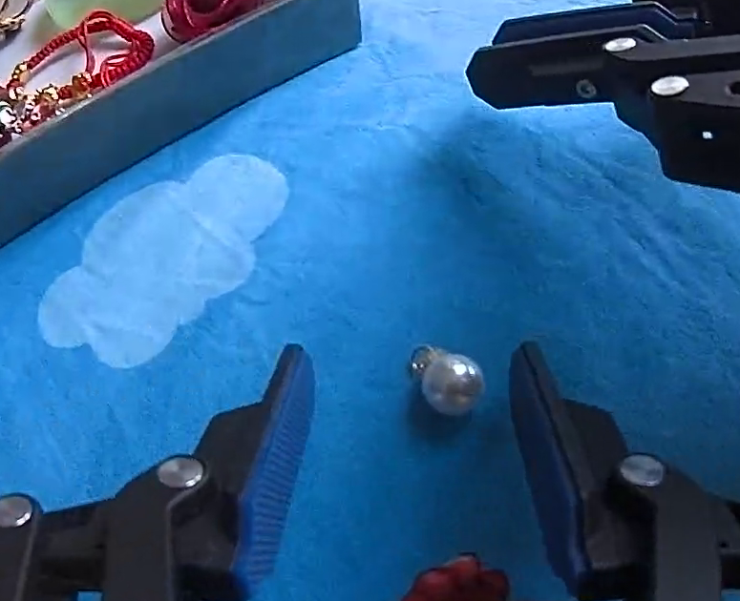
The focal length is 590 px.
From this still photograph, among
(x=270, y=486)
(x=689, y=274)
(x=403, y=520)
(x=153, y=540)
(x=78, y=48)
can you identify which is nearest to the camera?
(x=153, y=540)

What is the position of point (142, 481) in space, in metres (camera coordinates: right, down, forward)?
(-0.033, 0.027, 0.080)

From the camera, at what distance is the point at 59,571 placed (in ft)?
0.234

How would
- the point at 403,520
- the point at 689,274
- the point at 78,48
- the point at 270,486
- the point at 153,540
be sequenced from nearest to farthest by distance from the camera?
the point at 153,540 < the point at 270,486 < the point at 403,520 < the point at 689,274 < the point at 78,48

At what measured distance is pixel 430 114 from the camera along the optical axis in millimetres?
178

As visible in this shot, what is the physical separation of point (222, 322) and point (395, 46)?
0.392ft

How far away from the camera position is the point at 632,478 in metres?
0.076

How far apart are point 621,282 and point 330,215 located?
0.080m

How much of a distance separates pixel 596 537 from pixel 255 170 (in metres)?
0.139

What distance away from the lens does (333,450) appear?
128mm

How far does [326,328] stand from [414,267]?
2.8 cm

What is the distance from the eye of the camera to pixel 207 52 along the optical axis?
162 millimetres

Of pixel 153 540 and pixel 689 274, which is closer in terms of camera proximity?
pixel 153 540

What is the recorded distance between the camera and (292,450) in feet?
0.361

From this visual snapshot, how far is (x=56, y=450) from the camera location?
0.130 metres

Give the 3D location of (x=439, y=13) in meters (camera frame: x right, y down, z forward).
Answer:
(0.026, -0.110, 0.207)

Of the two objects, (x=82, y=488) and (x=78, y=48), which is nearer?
(x=82, y=488)

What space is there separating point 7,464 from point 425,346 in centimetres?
11.3

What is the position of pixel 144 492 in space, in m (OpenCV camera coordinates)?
(-0.032, 0.028, 0.077)

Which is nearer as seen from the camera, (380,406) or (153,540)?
(153,540)

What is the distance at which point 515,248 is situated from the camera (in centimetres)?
15.0

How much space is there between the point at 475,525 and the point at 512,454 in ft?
0.058

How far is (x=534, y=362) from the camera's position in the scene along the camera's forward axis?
0.358 feet
